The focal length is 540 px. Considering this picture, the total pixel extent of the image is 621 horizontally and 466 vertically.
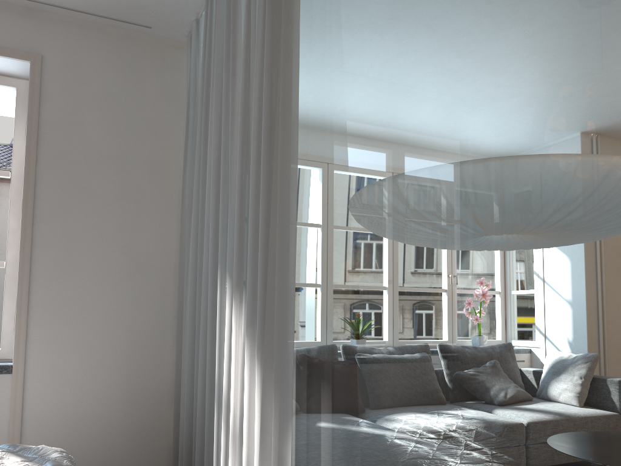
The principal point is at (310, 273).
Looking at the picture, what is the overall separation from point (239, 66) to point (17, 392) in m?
2.05

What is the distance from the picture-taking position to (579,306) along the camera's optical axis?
82 cm

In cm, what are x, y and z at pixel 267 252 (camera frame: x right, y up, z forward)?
(-14, 7, 179)

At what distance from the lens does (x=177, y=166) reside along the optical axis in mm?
3308

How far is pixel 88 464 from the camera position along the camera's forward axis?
298cm

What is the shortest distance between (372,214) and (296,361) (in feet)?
2.10

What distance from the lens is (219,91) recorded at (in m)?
2.46

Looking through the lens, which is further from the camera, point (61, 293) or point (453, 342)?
point (61, 293)

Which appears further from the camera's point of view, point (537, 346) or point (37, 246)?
point (37, 246)

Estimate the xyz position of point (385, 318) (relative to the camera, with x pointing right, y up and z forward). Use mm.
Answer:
(183, -111, 1309)

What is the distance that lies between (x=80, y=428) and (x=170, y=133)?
180 cm

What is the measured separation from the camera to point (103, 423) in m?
3.03

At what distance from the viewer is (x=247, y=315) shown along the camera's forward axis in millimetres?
1878

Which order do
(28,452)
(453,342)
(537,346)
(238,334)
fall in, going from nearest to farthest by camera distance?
(537,346) → (453,342) → (238,334) → (28,452)

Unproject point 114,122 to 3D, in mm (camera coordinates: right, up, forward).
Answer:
(-1159, 892, 3169)

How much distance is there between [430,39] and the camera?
1192 mm

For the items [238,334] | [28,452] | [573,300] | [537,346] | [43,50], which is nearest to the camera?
[573,300]

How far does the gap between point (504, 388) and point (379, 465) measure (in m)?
0.47

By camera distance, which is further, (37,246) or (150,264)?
(150,264)

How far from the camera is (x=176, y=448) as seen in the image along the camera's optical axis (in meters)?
2.97

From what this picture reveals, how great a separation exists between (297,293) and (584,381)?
111 centimetres

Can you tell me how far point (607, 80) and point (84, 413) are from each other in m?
2.97

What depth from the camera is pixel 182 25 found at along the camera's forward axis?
3.16 metres
